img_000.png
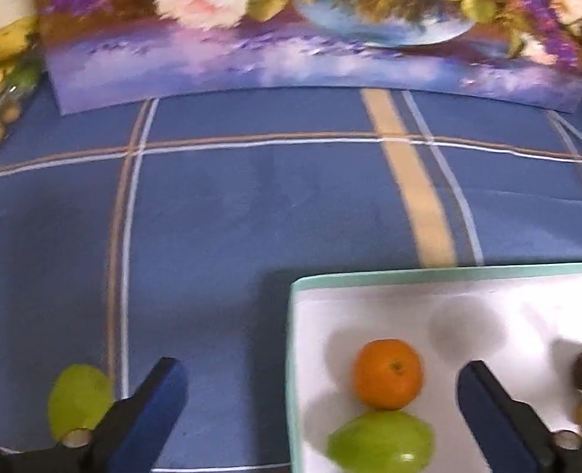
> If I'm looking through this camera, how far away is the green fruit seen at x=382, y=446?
Around 0.146 metres.
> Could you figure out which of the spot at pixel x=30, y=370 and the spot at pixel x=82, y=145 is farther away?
It would be the spot at pixel x=82, y=145.
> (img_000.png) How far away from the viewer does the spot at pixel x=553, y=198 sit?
0.273 metres from the camera.
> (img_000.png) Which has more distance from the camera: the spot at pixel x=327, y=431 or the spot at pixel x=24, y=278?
The spot at pixel x=24, y=278 lies farther out.
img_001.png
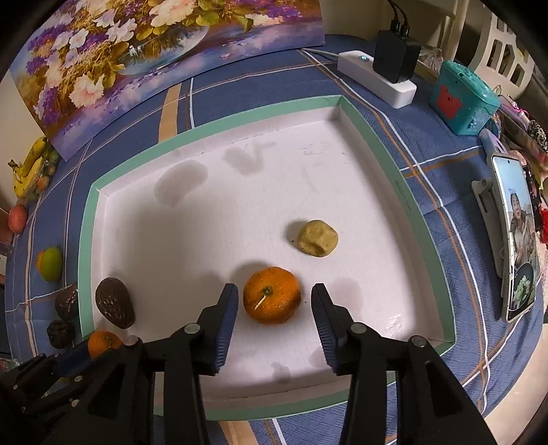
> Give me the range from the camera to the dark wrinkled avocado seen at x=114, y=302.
Close to 0.124 metres.
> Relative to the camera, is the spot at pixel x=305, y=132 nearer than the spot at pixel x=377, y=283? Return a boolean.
False
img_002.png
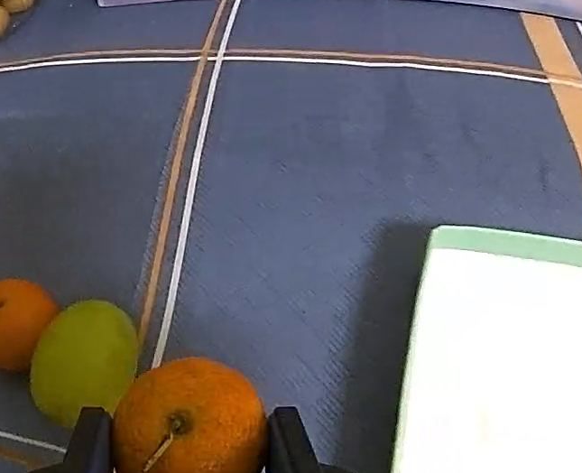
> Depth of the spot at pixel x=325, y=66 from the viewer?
0.295 metres or so.
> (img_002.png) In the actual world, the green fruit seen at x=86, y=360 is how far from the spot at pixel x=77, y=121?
Just about 0.157 metres.
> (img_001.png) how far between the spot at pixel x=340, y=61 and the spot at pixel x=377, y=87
Somewhere around 0.070 metres.
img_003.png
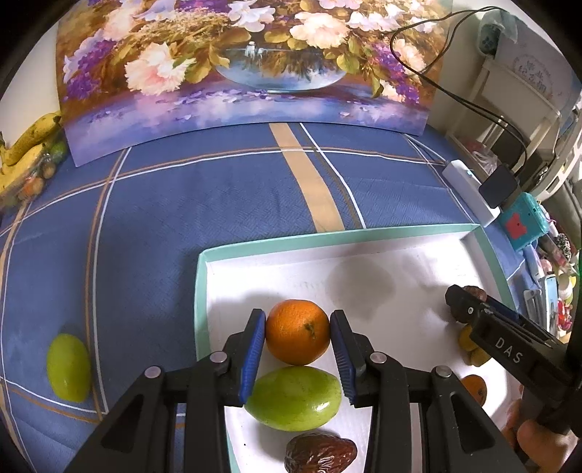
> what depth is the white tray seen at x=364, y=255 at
0.176 metres.
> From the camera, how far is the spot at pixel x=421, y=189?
Estimated at 0.243 metres.
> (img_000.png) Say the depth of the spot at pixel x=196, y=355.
I'd say 0.196 metres.
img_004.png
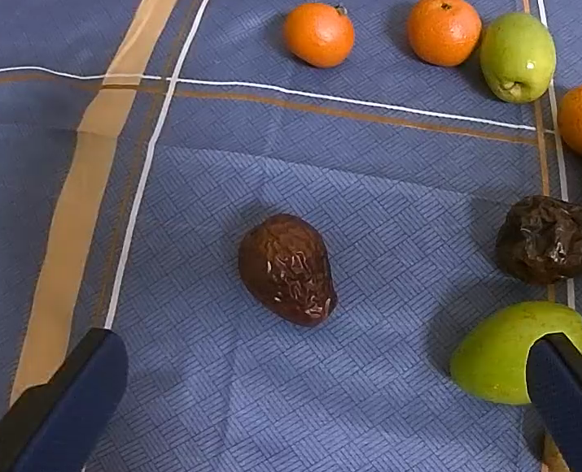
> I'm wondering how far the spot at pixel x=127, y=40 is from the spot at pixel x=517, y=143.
That's roughly 0.223 metres.
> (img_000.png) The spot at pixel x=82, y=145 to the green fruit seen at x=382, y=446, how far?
0.305 metres
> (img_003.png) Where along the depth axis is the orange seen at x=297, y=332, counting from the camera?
About 0.103 metres from the camera.
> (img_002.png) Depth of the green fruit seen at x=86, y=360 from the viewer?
0.179 metres, roughly.
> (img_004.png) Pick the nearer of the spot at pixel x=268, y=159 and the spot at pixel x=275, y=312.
The spot at pixel x=275, y=312 is the nearer one.
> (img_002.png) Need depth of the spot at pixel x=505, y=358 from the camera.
About 0.204 metres from the camera.
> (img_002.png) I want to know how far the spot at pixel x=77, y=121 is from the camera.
It's 0.283 metres away.
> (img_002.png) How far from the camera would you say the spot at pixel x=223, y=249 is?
That's 0.235 metres.
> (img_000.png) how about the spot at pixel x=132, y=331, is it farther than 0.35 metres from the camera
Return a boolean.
False
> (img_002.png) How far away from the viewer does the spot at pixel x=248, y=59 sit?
Looks like 0.302 metres.
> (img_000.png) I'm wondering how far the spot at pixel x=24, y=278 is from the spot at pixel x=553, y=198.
Close to 0.433 metres.
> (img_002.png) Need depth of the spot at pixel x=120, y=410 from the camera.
The depth is 0.111 metres.
